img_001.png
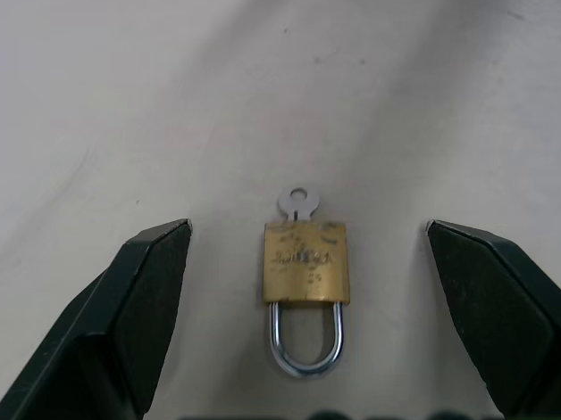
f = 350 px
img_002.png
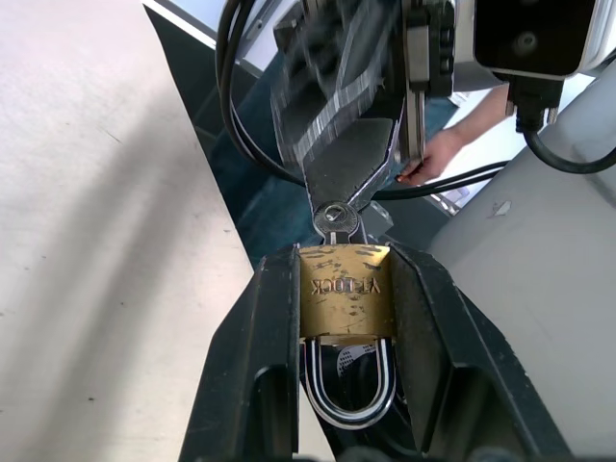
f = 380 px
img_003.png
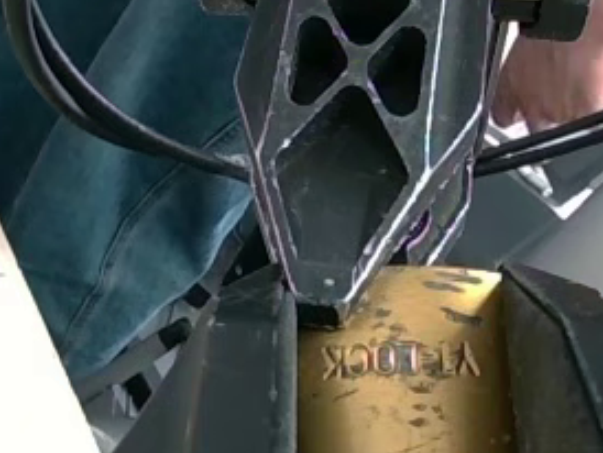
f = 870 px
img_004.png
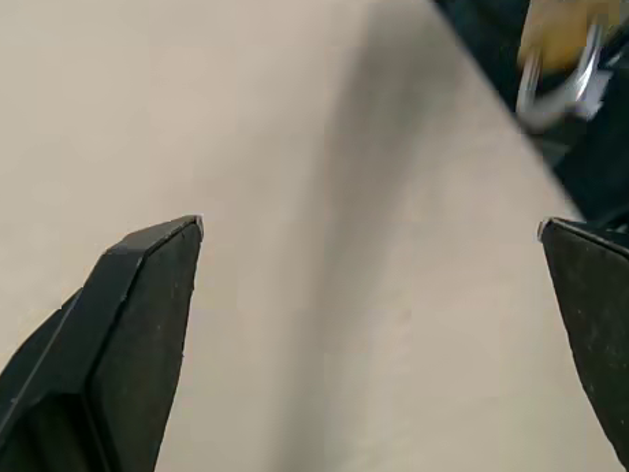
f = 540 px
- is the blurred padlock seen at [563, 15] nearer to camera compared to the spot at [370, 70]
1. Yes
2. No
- 1.
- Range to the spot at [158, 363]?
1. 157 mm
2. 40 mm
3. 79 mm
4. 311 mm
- 3.
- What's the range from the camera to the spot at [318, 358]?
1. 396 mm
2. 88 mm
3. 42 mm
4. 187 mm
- 4.
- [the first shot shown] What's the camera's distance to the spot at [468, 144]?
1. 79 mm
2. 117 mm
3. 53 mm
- 2.
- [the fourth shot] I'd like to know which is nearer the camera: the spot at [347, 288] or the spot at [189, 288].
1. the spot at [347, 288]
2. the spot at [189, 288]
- 2.
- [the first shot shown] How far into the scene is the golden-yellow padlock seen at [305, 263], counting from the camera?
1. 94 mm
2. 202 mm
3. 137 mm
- 1.
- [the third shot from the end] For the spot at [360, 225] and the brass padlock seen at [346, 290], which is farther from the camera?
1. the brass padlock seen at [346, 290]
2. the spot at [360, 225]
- 2.
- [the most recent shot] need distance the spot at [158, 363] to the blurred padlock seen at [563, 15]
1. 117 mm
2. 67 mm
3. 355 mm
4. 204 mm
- 1.
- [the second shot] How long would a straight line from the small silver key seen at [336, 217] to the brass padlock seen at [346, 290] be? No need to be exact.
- 28 mm
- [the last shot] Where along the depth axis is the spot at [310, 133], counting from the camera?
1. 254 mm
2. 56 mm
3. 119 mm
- 1.
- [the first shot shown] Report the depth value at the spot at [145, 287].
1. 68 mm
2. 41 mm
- 1.
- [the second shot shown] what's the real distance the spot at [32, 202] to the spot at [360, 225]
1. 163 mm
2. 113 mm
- 1.
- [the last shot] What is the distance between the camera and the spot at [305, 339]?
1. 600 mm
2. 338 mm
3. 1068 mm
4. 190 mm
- 4.
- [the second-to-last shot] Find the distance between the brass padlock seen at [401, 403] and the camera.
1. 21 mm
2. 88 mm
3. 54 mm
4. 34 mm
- 2.
